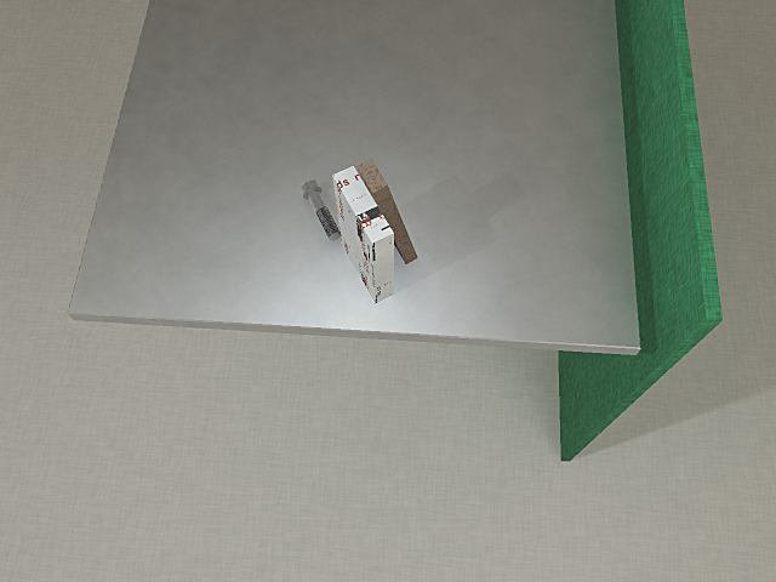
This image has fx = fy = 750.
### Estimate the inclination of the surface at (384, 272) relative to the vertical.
0 deg

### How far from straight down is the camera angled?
24 deg

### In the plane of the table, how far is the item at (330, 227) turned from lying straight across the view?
64 deg

